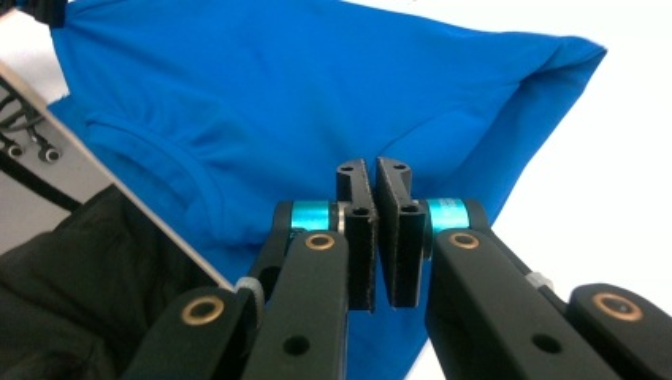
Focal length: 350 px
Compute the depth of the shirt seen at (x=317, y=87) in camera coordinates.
7.8 in

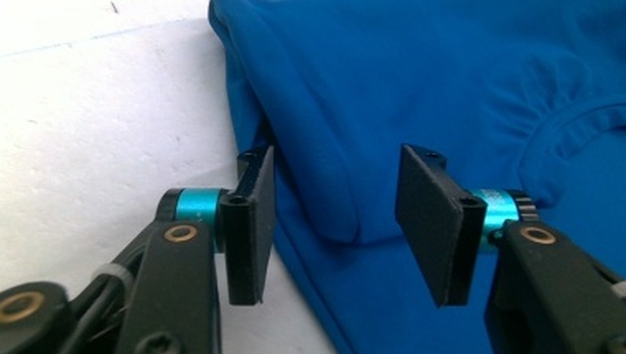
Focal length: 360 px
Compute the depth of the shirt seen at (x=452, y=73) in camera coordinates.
6.8 in

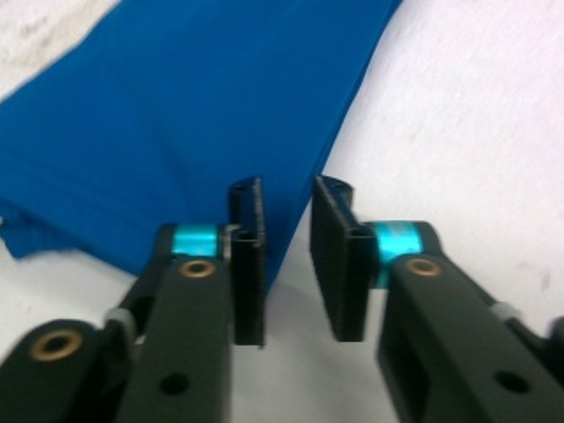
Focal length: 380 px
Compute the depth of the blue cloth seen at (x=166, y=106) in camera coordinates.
6.4 in

